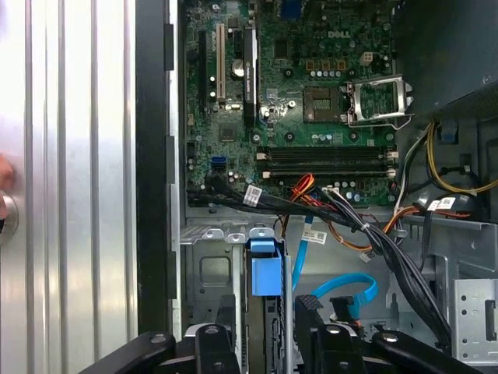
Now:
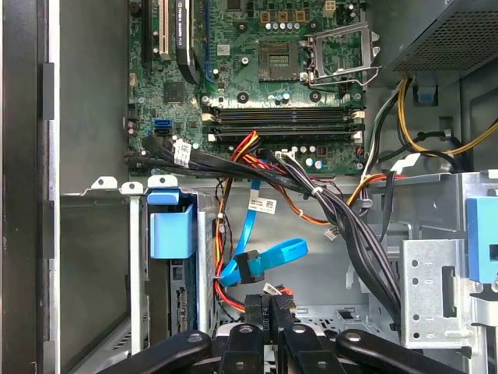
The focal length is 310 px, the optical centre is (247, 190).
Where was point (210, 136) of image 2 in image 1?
[265, 174]
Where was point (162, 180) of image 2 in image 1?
[261, 232]
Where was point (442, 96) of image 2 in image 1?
[461, 135]
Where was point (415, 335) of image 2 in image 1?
[464, 355]
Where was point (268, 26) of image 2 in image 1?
[312, 73]
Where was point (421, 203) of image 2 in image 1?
[457, 241]
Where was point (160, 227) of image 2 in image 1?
[260, 270]
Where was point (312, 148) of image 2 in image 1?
[352, 183]
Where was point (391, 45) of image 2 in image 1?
[425, 99]
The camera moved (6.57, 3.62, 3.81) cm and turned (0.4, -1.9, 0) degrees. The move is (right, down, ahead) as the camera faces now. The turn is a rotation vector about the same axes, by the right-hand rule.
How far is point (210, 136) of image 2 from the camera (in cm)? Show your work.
Same point in image 1: (265, 174)
Lens distortion: small
Corrected for the turn = (265, 174) rotated by (-0.4, 1.9, 0) degrees = (275, 176)
Shift in x = 275 - 210 = 65 px
Pixels from centre = 275 - 247 = 28 px
Depth = (focal length * move right - pixels from centre * move ahead) / shift = (310 * 6.57 - 28 * 3.81) / 65 = (2036.7 - 106.68) / 65 = 1930.02 / 65 = 29.7 cm
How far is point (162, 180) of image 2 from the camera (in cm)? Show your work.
Same point in image 1: (261, 232)
Lens distortion: small
Corrected for the turn = (261, 232) rotated by (-0.4, 1.9, 0) degrees = (271, 234)
Shift in x = 271 - 162 = 109 px
Pixels from centre = 271 - 247 = 24 px
Depth = (focal length * move right - pixels from centre * move ahead) / shift = (310 * 6.57 - 24 * 3.81) / 109 = (2036.7 - 91.44) / 109 = 1945.26 / 109 = 17.8 cm
